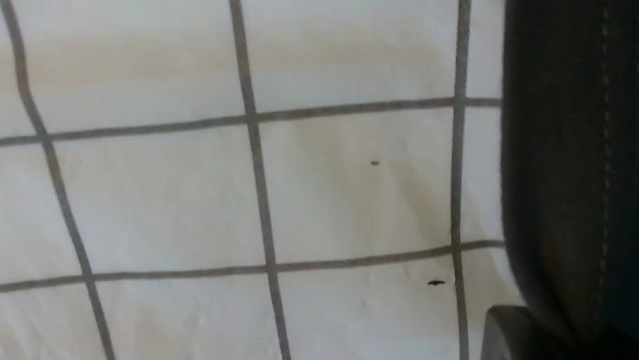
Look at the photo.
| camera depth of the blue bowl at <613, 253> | blue bowl not visible |
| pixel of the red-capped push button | no red-capped push button in view |
| pixel of the tablecloth | <135, 208> |
